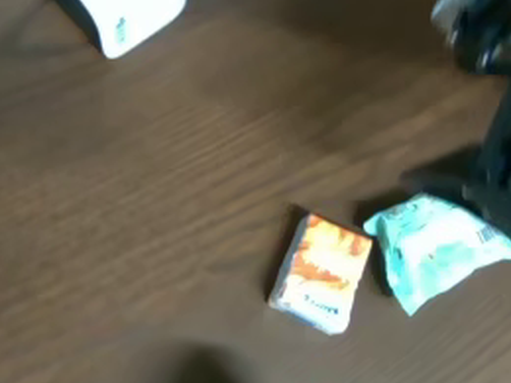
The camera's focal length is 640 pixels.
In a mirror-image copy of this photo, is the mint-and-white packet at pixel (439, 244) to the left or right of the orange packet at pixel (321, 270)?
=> left
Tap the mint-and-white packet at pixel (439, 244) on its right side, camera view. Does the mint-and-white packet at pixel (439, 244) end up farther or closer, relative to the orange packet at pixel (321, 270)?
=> closer
